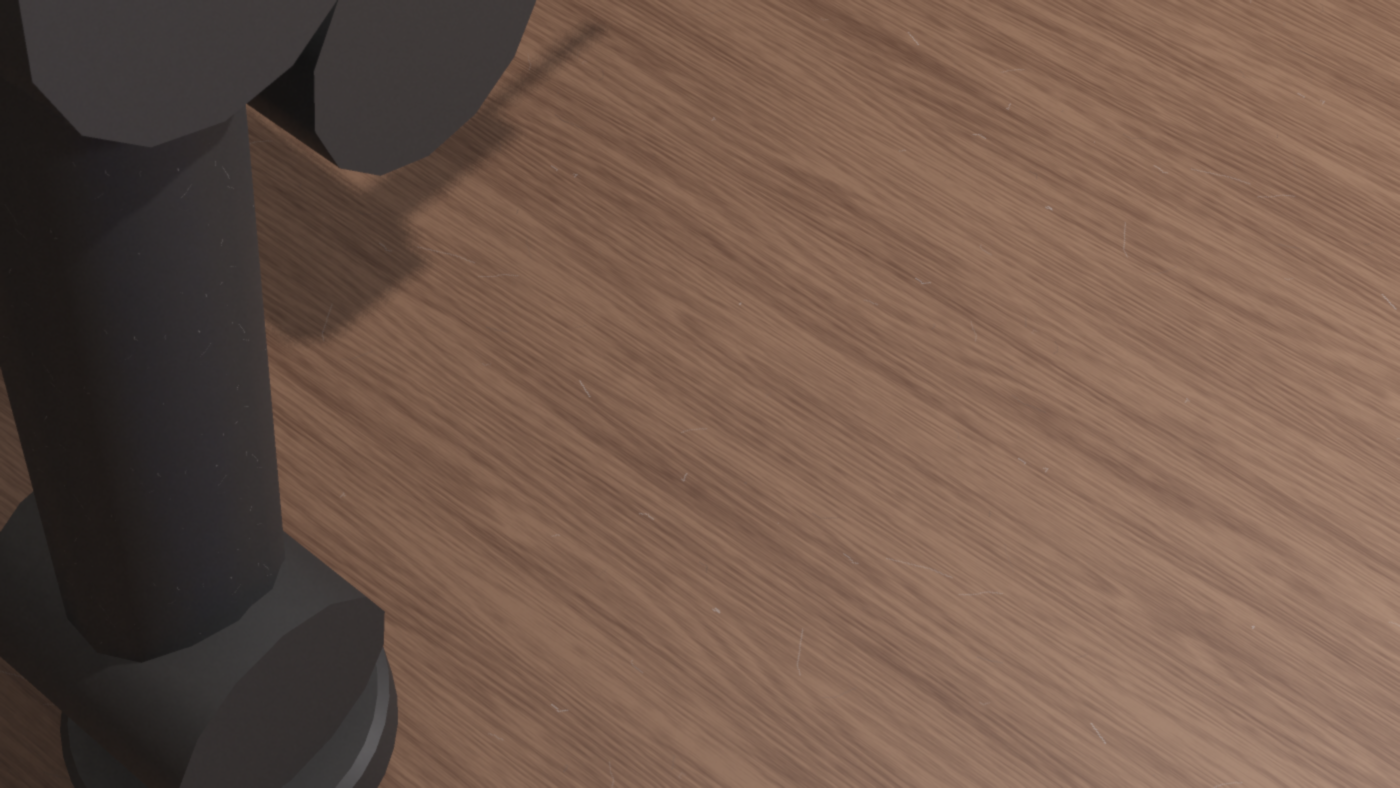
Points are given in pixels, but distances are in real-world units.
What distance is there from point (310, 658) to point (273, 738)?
3.6 cm

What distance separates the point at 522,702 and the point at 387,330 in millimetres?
197

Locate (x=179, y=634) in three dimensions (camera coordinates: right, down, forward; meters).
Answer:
(-0.169, 0.078, 0.575)

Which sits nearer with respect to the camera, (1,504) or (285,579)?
(285,579)

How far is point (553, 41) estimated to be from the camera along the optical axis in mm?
922

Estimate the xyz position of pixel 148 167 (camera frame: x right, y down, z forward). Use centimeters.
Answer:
(-13.2, -5.4, 42.4)

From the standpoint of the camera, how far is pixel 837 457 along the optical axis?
79.5 centimetres

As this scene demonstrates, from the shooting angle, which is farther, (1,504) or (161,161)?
(1,504)

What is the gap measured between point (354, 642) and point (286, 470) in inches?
6.86

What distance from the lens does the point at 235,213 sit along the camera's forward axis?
462 millimetres

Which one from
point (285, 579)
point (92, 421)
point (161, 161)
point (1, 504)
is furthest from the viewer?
point (1, 504)

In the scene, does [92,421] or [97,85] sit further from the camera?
[92,421]

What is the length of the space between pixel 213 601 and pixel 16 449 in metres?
0.269

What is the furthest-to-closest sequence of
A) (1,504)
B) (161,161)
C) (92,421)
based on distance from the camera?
1. (1,504)
2. (92,421)
3. (161,161)

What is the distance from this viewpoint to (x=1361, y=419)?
0.810m

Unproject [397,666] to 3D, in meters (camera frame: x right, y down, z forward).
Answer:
(-0.126, 0.114, 0.740)

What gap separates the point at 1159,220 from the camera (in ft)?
2.847

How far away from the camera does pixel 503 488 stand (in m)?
0.785

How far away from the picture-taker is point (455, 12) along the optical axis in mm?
521

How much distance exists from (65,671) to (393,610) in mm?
175

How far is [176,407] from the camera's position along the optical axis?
49.2 cm

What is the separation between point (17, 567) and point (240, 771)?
103 millimetres

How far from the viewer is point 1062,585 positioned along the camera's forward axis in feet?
2.507
